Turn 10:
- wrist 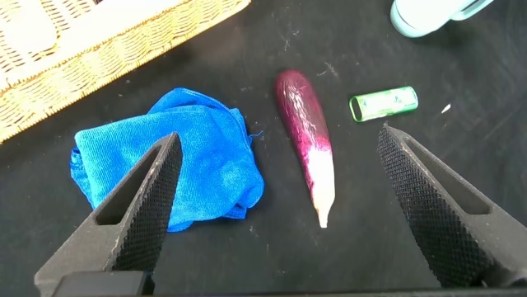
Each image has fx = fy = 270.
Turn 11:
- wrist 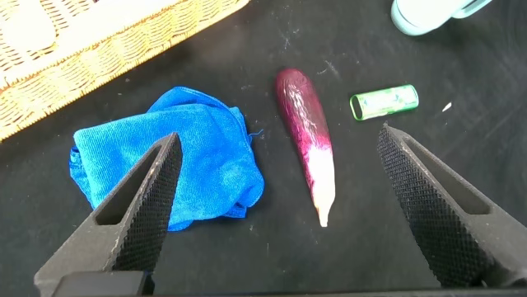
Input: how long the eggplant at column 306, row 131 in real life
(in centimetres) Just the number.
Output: 14.9
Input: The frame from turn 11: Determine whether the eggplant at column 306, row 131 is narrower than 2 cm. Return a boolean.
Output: False
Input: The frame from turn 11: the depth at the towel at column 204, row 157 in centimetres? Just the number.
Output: 24.3
